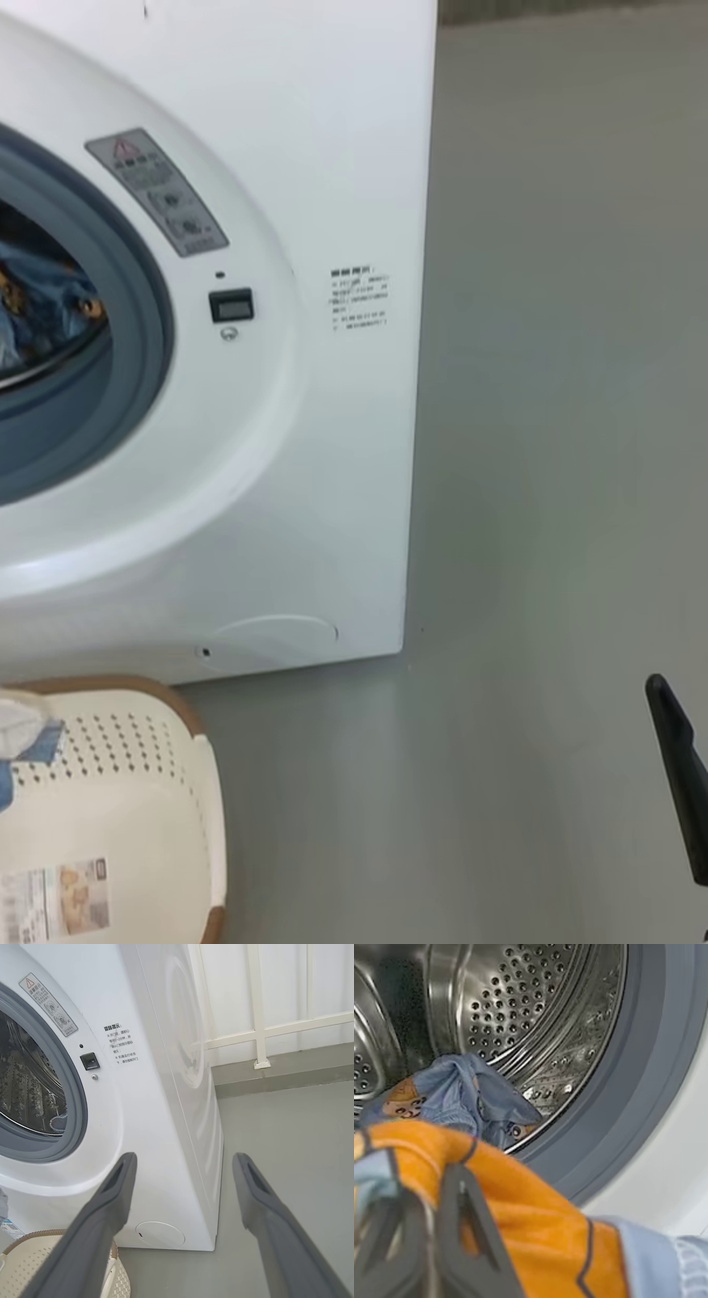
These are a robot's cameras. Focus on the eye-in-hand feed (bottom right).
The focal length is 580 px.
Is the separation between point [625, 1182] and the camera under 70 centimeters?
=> yes
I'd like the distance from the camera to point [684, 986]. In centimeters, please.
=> 32.6 centimeters
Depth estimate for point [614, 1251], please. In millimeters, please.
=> 120 millimeters
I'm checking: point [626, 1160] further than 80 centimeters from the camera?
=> no
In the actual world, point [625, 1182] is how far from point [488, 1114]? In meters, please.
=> 0.125 meters
